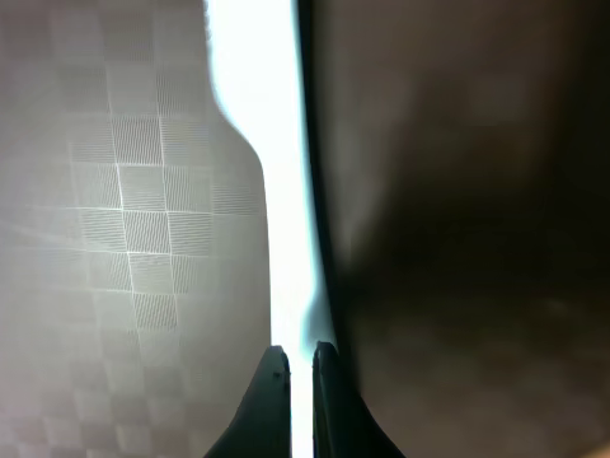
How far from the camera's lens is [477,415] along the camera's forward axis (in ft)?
0.400

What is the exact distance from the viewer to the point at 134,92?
0.099 m

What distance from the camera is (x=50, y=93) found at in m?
0.101

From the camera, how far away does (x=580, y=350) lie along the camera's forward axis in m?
0.112

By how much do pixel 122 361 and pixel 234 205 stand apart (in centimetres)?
6.3

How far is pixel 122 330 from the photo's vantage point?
0.122m

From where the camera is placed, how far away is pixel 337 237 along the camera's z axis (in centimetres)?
10.7

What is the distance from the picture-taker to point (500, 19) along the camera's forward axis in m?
0.089

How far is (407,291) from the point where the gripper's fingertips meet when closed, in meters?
0.036

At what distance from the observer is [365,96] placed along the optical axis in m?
0.096

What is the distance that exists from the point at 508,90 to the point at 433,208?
31 millimetres

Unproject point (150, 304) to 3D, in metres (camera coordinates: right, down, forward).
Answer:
(-0.044, 0.022, 0.119)

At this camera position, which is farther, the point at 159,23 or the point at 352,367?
the point at 352,367

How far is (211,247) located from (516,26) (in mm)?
89

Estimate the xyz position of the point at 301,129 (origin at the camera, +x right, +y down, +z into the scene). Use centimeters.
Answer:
(-0.1, -2.4, 9.8)

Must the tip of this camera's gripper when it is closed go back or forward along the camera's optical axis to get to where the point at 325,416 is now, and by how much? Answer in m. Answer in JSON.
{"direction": "back", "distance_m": 0.029}

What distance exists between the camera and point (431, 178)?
10.1cm

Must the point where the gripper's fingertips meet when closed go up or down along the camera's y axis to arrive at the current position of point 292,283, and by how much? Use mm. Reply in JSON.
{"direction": "up", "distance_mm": 20}

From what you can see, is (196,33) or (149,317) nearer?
(196,33)

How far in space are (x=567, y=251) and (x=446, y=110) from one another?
48 millimetres

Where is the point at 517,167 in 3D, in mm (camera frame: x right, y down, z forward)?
(51, -15, 98)

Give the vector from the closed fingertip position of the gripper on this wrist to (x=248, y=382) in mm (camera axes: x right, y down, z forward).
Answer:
(-17, 12, 30)

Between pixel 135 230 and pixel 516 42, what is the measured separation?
0.340 feet

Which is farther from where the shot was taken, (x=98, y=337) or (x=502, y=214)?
(x=98, y=337)

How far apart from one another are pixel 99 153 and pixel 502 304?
4.43 inches
